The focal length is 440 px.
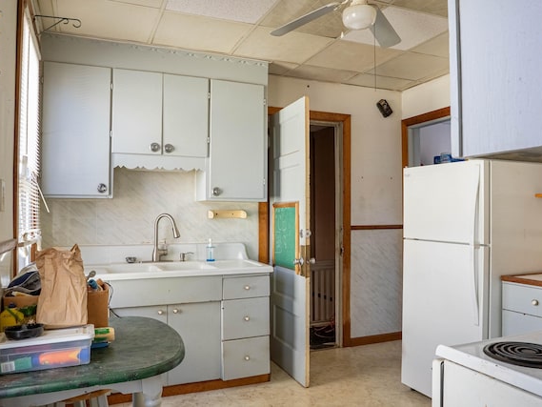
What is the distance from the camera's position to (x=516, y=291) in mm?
2481

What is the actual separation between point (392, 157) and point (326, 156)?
3.17 ft

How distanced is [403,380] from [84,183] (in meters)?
2.61

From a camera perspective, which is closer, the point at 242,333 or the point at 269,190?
the point at 242,333

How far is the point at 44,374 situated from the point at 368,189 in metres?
3.47

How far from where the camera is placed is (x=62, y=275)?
4.69 ft

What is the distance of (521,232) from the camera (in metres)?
2.67

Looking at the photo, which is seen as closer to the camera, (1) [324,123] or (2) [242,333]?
(2) [242,333]

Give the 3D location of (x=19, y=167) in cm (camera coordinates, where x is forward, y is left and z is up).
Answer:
(186, 105, 15)

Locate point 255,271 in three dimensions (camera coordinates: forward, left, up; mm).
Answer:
(3179, 110, -489)

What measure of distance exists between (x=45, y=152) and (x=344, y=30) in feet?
6.98

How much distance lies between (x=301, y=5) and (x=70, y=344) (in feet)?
7.02

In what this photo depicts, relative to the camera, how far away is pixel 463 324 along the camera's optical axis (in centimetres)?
263

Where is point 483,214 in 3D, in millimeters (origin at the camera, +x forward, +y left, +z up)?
(2563, -1251, -67)

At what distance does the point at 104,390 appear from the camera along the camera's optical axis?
144 centimetres

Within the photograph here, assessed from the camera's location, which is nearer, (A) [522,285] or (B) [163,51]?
(A) [522,285]

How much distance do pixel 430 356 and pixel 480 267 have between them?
0.73m

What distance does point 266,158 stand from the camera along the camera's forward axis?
11.5ft

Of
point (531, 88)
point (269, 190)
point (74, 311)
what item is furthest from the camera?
point (269, 190)

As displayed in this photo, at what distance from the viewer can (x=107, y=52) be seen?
3.09m

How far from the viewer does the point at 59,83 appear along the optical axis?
2.95 meters

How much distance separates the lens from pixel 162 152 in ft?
10.6

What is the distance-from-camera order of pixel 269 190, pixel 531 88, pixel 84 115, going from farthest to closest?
1. pixel 269 190
2. pixel 84 115
3. pixel 531 88
